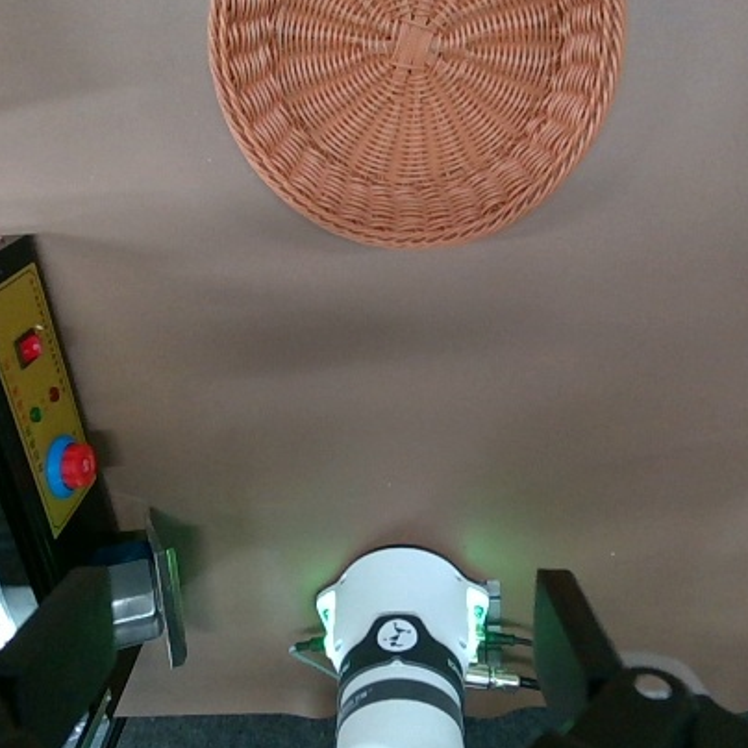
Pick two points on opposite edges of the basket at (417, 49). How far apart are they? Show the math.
Real span ≈ 29.1 cm
Edge pixels: (213, 72), (619, 72)
Span in the image = 619 − 213 = 406 px
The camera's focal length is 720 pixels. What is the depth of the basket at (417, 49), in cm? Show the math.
Distance = focal length × real span ÷ span in the image = 720 × 29.1 ÷ 406 = 51.6 cm
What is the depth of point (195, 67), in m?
0.568
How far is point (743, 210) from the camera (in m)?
0.598
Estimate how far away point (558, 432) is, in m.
0.699
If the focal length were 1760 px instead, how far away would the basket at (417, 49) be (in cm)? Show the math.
Distance = focal length × real span ÷ span in the image = 1760 × 29.1 ÷ 406 = 126.1 cm
